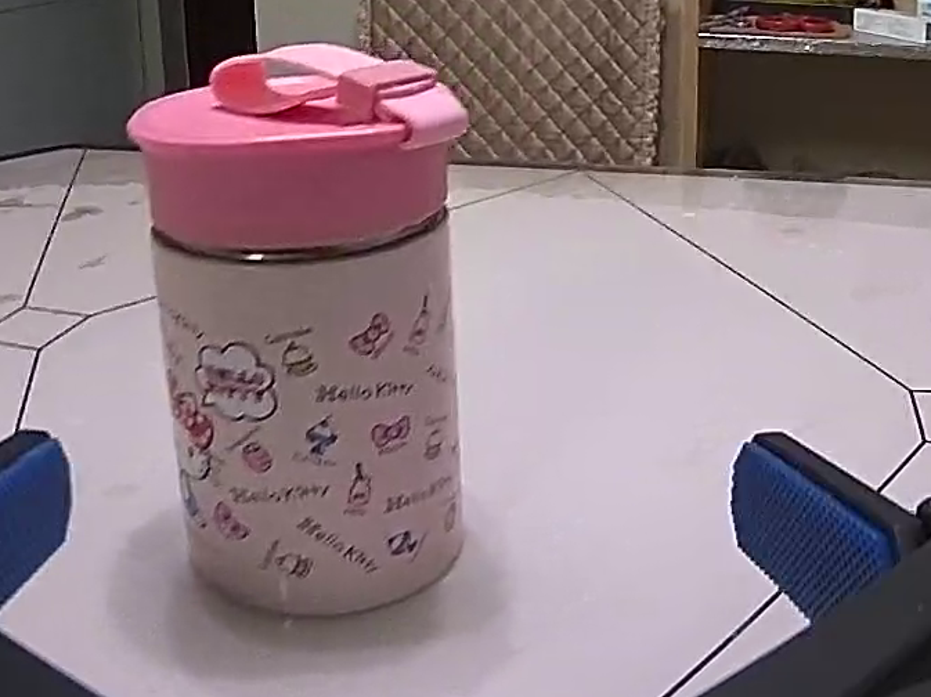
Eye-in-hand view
The z-distance from the camera to the Hello Kitty bottle at [298, 181] is 24.7 cm.
The estimate for the length of the Hello Kitty bottle at [298, 181] is 16.0 cm.
The Hello Kitty bottle at [298, 181] measures 7.9 cm across.
The distance separating the strap at [328, 82] and the Hello Kitty bottle at [298, 181] is roughly 3.0 cm.
